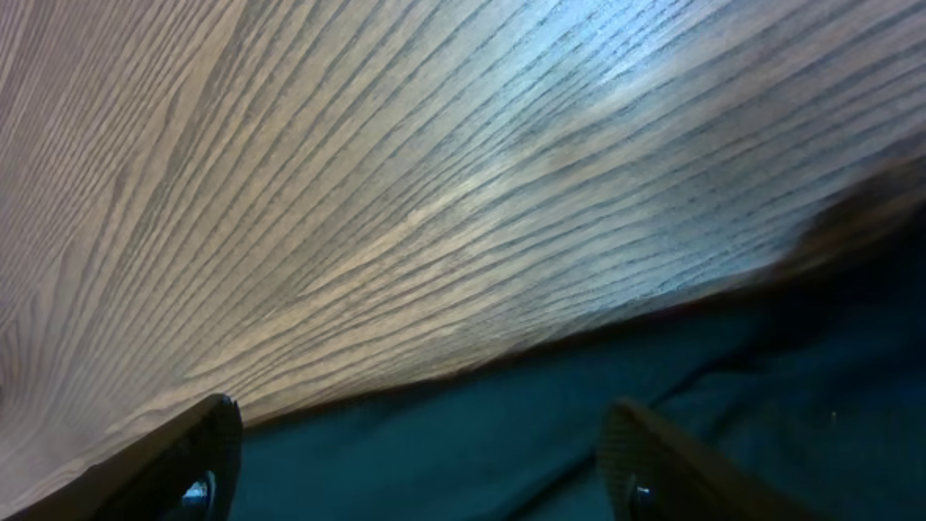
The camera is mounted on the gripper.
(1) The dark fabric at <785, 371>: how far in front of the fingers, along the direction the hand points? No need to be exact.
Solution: 3in
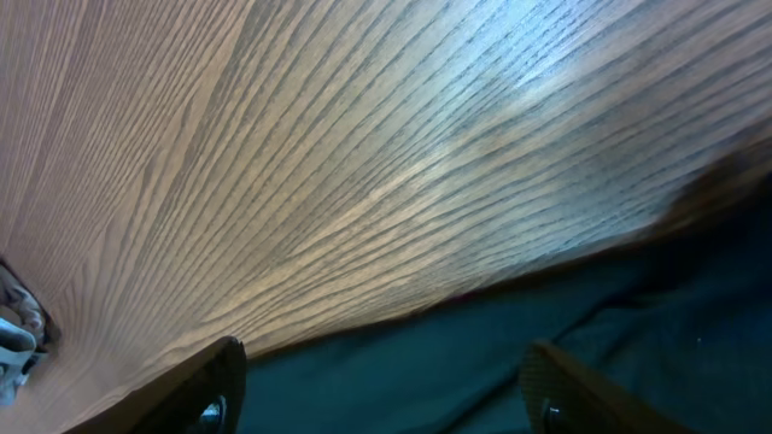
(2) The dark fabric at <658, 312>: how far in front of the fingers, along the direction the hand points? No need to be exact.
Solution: 3in
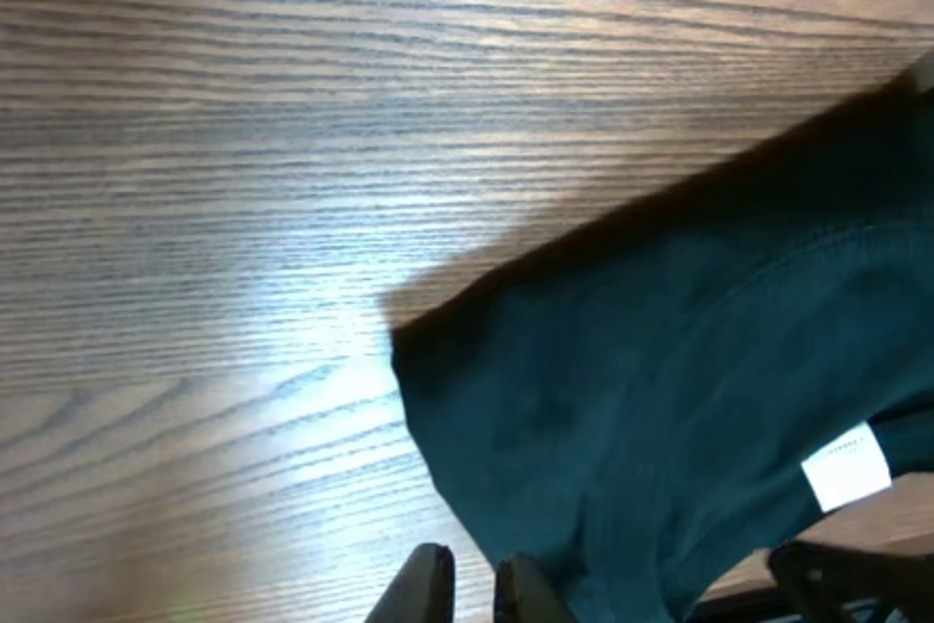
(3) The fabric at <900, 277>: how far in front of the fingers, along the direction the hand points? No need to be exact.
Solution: 5in
